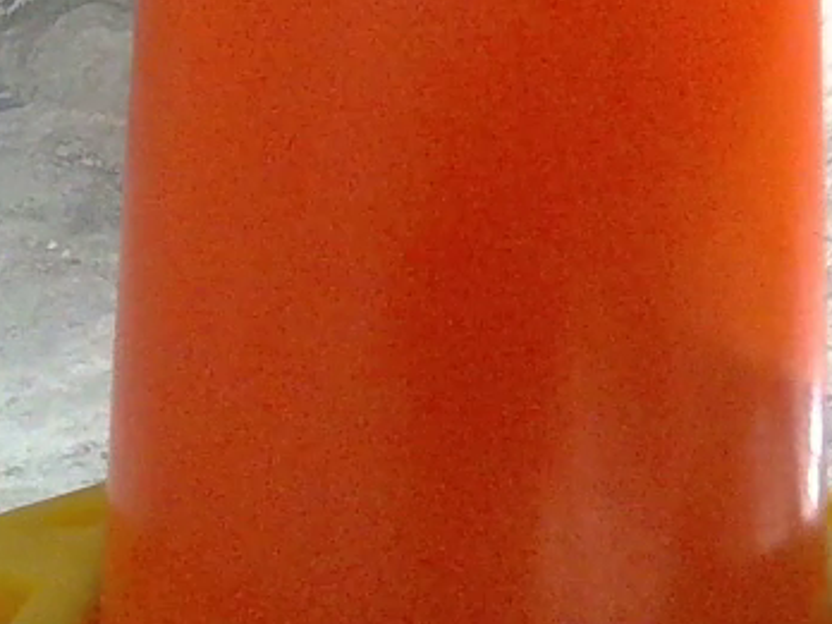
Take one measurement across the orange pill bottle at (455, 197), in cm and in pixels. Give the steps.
Real size: about 5.0 cm
Edge pixels: (127, 197), (823, 197)
Size in pixels = 823 - 127 = 696 px
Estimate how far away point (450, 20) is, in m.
0.057
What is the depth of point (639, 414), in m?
0.057
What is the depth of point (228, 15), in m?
0.061
